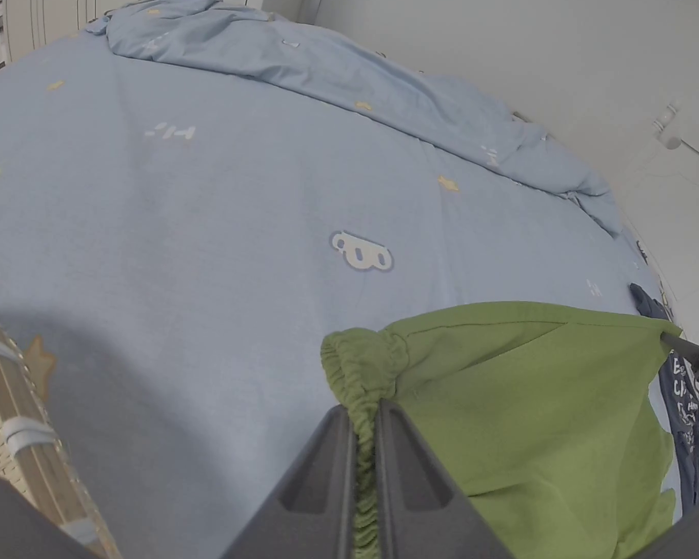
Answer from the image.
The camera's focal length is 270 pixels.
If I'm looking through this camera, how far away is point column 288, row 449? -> 0.118 meters
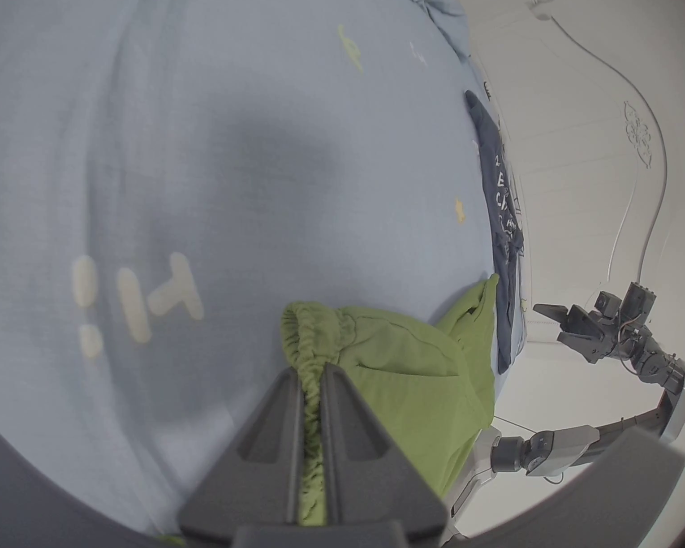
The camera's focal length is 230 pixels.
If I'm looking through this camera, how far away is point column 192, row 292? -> 0.076 meters
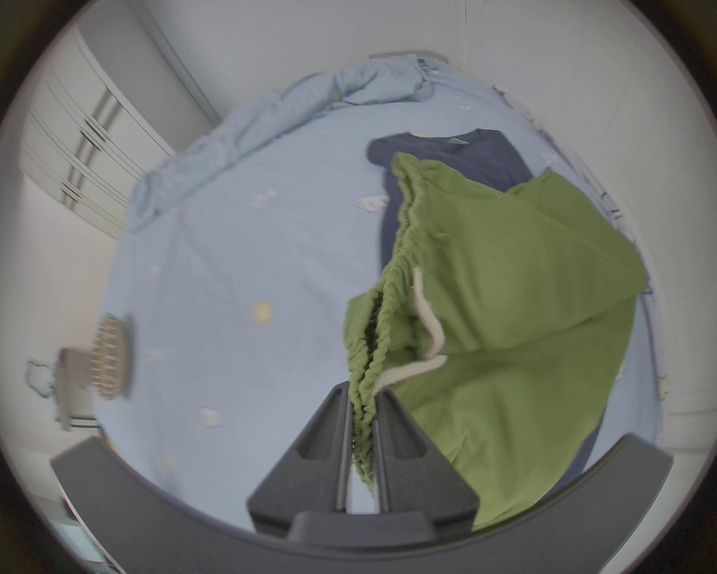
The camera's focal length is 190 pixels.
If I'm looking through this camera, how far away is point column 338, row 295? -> 0.245 meters
